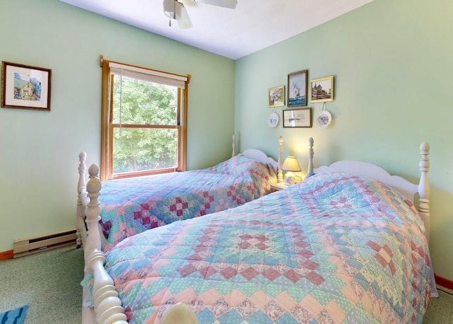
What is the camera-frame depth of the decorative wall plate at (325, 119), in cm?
261.7
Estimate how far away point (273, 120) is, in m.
3.270
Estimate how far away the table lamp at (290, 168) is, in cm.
281.2
